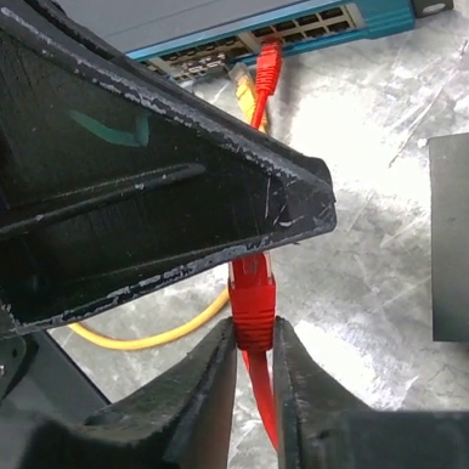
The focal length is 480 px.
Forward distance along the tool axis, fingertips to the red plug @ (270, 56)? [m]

0.200m.

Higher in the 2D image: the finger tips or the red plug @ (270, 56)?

The red plug @ (270, 56).

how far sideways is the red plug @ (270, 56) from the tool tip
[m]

0.004m right.

